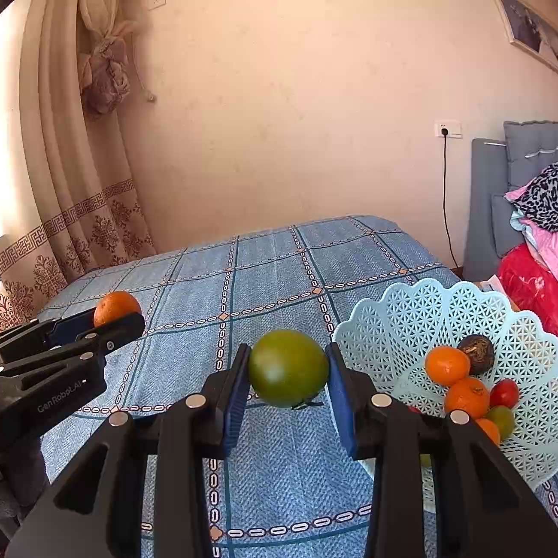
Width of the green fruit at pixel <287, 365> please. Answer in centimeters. 3.3
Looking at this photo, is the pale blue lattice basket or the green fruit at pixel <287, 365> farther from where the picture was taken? pale blue lattice basket
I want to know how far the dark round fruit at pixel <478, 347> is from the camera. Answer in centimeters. 18.8
